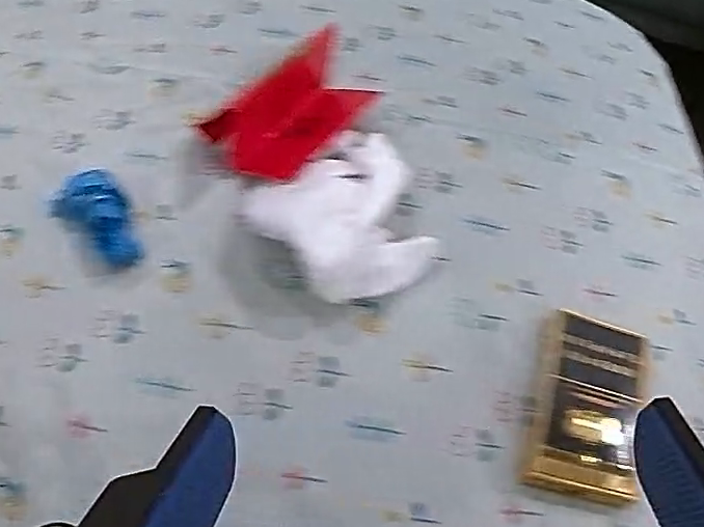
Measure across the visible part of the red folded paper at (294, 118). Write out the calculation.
Physical size ≈ 5.4 cm
Opposite edges: (263, 76), (322, 155)
Size in the image = √((322 − 263)² + (155 − 76)²) = 99 px
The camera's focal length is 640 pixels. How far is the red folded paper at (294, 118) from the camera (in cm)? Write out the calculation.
Depth = focal length × physical size ÷ size in the image = 640 × 5.4 ÷ 99 = 34.9 cm
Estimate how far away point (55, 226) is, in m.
0.29
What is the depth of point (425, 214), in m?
0.35
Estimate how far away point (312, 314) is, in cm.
29.9
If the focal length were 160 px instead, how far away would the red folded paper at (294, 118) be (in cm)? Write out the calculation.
Depth = focal length × physical size ÷ size in the image = 160 × 5.4 ÷ 99 = 8.7 cm
